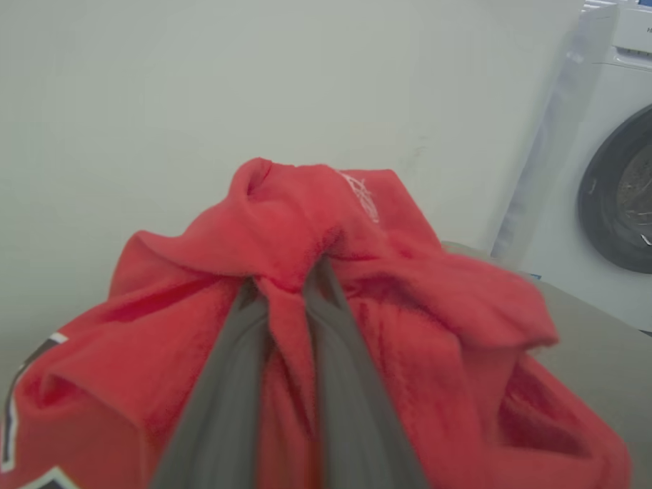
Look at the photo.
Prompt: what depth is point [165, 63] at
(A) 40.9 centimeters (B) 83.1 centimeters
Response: A

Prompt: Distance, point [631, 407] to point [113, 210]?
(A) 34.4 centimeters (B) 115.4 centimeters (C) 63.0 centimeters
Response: C

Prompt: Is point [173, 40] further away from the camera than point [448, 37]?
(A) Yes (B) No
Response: B

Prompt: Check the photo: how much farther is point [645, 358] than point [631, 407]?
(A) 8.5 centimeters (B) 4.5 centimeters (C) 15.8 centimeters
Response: A

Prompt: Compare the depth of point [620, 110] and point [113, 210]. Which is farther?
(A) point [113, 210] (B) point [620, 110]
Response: B

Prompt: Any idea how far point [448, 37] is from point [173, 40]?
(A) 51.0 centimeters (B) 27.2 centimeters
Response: A

